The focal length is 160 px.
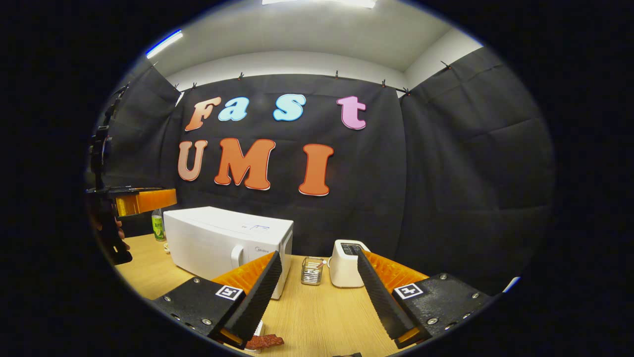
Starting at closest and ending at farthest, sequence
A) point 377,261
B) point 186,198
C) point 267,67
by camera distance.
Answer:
point 377,261 < point 186,198 < point 267,67

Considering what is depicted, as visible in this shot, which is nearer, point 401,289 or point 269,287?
point 401,289

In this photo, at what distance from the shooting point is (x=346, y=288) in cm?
44.8

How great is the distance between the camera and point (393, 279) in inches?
3.44

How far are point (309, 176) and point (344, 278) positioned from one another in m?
0.59

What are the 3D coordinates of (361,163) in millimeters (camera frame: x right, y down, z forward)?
(245, -120, 867)

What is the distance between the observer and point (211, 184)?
80.5 cm

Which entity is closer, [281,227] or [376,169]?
[281,227]

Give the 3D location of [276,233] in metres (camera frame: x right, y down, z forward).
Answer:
(-0.121, 0.169, 0.430)

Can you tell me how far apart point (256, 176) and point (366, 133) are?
2.308ft

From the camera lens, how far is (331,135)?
873 millimetres

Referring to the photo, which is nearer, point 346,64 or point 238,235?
point 238,235

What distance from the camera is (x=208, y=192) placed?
2.637 ft

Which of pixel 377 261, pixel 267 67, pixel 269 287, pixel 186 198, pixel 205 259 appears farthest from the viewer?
pixel 267 67

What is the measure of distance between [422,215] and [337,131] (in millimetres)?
732

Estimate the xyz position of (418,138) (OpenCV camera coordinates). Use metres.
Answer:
(0.647, -0.322, 0.836)

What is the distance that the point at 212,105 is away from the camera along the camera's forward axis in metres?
0.84

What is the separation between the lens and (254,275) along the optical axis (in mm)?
99

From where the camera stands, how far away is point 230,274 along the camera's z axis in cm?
8.9

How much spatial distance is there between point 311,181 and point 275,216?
29.1 cm

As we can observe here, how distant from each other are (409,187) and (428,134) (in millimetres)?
400

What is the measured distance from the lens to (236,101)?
0.86 m

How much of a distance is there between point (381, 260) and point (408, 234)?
2.730 ft
